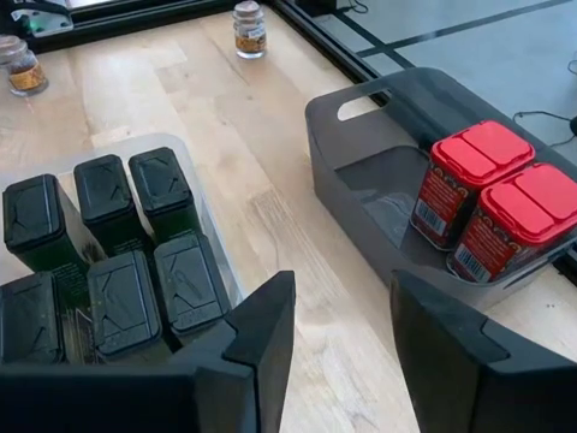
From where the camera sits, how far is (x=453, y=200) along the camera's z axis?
0.270 m

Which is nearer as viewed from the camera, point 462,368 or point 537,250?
point 462,368

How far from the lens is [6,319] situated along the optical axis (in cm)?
19.5

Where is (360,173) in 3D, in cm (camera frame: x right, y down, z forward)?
(7.0, -4.2, 37.6)

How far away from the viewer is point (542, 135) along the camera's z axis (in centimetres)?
173.5

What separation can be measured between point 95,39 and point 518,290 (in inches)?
23.66

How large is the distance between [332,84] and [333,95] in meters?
0.157

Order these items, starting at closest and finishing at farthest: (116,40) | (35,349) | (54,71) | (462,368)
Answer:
(462,368) → (35,349) → (54,71) → (116,40)

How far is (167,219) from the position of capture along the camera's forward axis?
24.6 cm

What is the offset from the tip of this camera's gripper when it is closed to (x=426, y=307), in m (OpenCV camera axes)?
(0.013, 0.000, -0.030)

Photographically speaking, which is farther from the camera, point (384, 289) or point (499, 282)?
point (384, 289)

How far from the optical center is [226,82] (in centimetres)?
47.9

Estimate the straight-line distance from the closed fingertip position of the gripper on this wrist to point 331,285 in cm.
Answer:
19.4

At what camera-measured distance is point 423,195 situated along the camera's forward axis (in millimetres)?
298

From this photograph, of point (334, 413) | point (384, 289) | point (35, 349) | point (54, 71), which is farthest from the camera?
point (54, 71)

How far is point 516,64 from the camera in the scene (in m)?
2.140

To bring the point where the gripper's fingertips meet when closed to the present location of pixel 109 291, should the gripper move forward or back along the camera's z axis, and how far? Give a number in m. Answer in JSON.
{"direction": "forward", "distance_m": 0.094}

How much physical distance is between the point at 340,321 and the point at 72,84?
0.435 meters

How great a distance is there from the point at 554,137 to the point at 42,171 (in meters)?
2.015

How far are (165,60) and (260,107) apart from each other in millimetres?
167

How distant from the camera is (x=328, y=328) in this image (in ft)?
0.907

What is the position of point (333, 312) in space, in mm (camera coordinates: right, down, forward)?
(33, 70, 284)

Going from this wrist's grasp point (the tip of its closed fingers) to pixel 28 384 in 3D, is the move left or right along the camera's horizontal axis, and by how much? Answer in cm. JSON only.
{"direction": "left", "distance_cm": 3.9}

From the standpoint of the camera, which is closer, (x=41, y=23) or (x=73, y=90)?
(x=73, y=90)

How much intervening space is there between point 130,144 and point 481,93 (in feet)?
6.698

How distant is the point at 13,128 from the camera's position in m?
0.432

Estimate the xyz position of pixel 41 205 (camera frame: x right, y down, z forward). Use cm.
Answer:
(-15.1, -0.7, 24.2)
